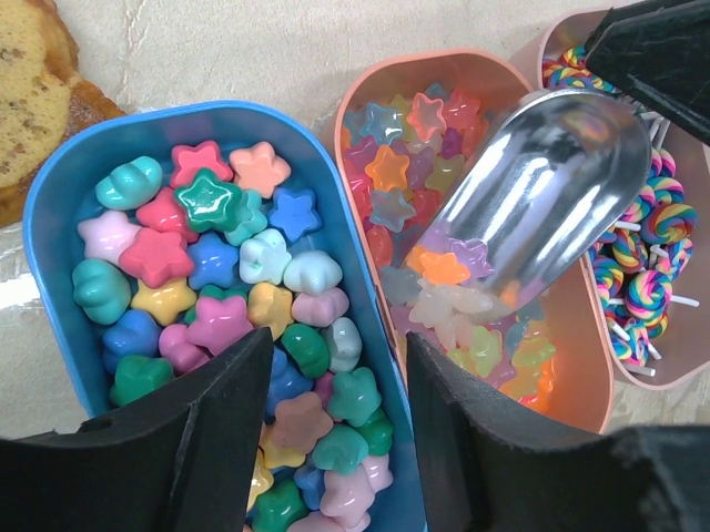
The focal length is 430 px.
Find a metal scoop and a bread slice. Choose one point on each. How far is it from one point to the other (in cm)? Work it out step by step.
Metal scoop: pixel (563, 165), depth ≈ 15.0 cm
Bread slice: pixel (48, 102), depth ≈ 14.4 cm
Gap in the image plane ≈ 17.7 cm
Depth gap = 15.0 - 14.4 = 0.6 cm
Total distance = √(gap in the image plane² + depth gap²) = √(17.7² + 0.6²) = 17.7 cm
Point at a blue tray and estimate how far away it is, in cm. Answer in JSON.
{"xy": [60, 200], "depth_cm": 13.9}
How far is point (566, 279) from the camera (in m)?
0.209
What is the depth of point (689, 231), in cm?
22.5
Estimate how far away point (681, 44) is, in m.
0.115
